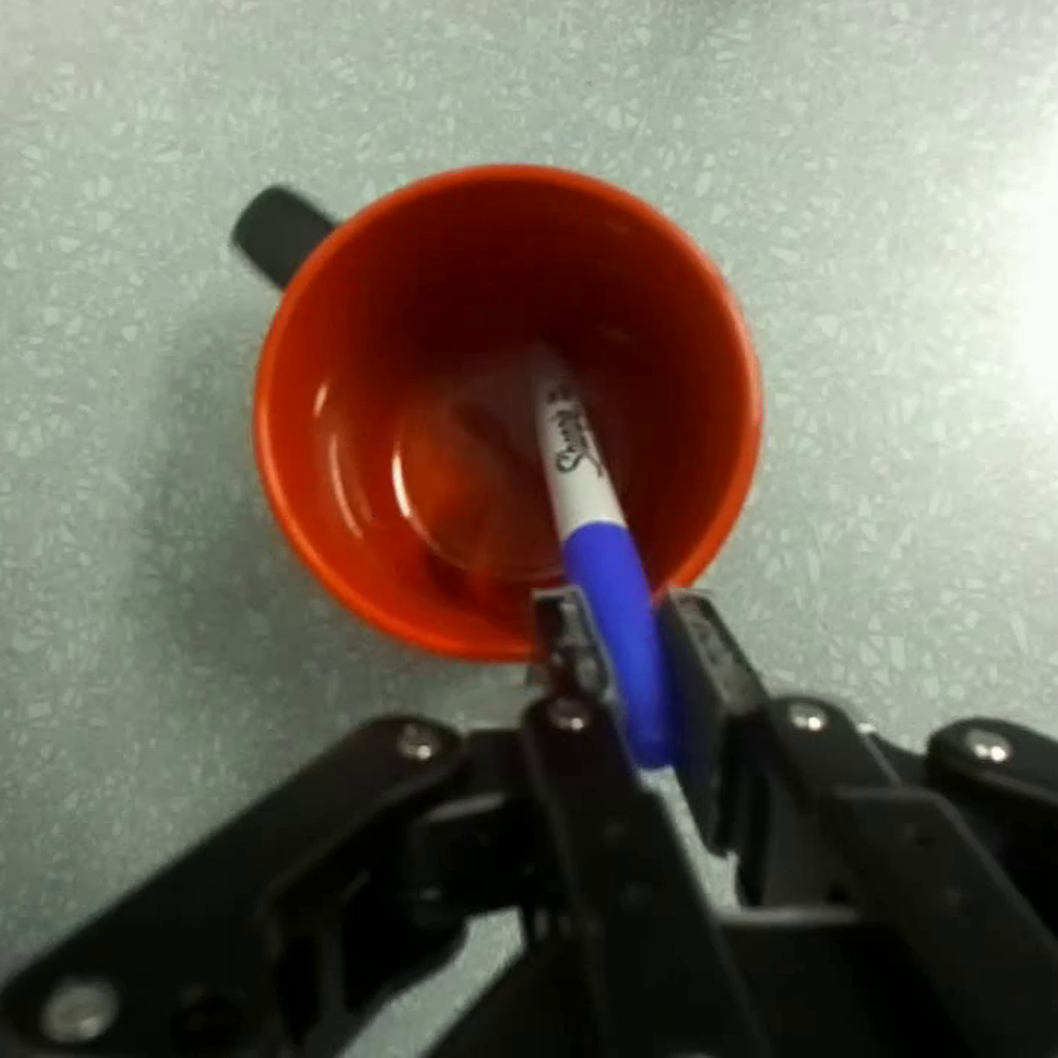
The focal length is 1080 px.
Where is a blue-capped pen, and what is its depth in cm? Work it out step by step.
Position in the image: (601, 559)
Edge pixels: (566, 577), (636, 551)
Size in the image = √((636 − 566)² + (577 − 551)²) = 75 px
Actual size ≈ 1.2 cm
Distance = focal length × actual size / size in the image = 1080 × 1.2 / 75 = 17.3 cm
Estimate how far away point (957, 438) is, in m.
0.257
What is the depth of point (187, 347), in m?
0.285
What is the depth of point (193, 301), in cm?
28.6
